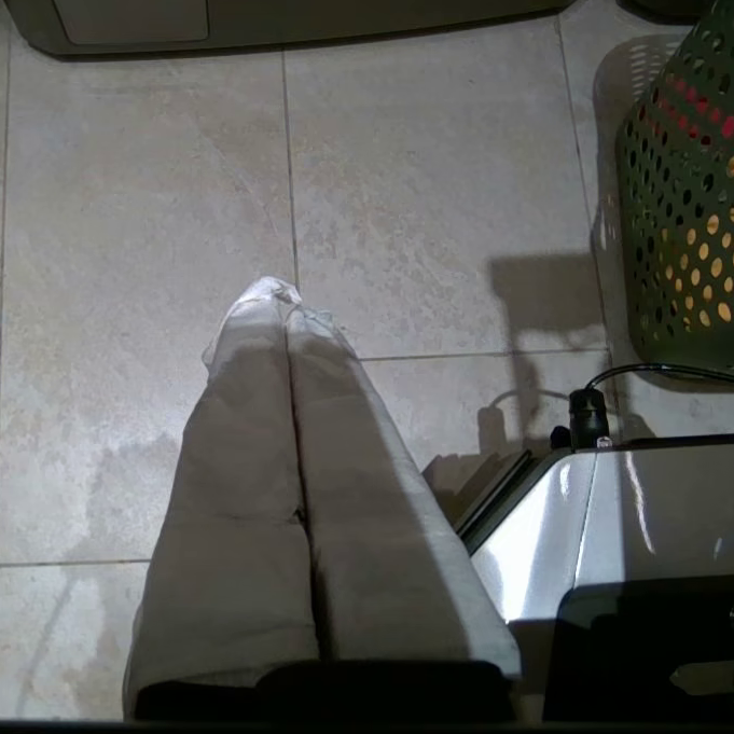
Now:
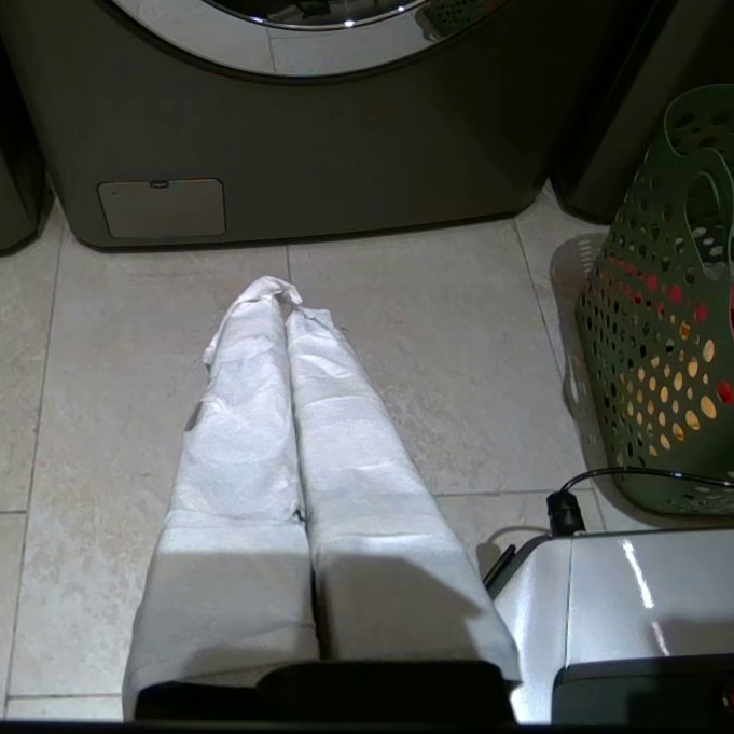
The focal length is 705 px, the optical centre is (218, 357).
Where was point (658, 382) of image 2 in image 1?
[711, 250]
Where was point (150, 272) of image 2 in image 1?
[120, 86]
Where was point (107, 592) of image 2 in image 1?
[89, 460]
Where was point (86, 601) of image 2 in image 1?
[69, 470]
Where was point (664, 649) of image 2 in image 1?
[679, 570]
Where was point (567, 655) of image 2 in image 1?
[576, 576]
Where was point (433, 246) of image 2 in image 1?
[458, 52]
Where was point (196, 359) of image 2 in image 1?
[178, 197]
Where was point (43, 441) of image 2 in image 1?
[9, 296]
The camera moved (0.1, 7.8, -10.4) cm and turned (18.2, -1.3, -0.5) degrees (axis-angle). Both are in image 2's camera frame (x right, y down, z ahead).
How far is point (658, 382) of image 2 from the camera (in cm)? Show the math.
Match in image 1: (711, 250)
Lens distortion: small
Corrected for the turn = (711, 250) rotated by (-18.2, 1.3, 0.5) degrees = (737, 480)
Parallax in y = 480 - 382 = 98 px
Pixels from centre = 480 - 357 = 123 px
Depth = (focal length * move down - pixels from centre * move ahead) / parallax = (705 * 7.8 - 123 * (-10.4)) / 98 = (5499 - (-1279.2)) / 98 = 6778.2 / 98 = 69.2 cm
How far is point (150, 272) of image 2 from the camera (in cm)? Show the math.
Match in image 1: (120, 86)
Lens distortion: small
Corrected for the turn = (120, 86) rotated by (-18.2, 1.3, 0.5) degrees = (144, 322)
Parallax in y = 322 - 272 = 50 px
Pixels from centre = 322 - 357 = -35 px
Depth = (focal length * move down - pixels from centre * move ahead) / parallax = (705 * 7.8 - (-35) * (-10.4)) / 50 = (5499 - 364) / 50 = 5135 / 50 = 102.7 cm
